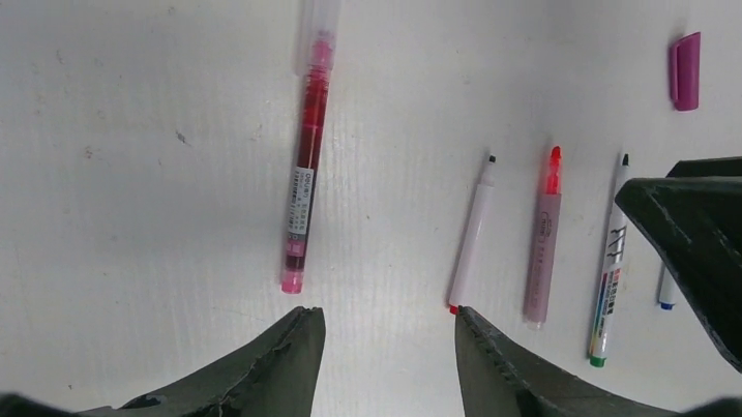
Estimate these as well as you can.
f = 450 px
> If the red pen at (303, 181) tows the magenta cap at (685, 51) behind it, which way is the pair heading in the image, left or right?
Left.
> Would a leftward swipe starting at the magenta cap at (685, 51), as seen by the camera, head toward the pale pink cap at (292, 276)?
Yes.
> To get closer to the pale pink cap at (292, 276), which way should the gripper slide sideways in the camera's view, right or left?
Left.
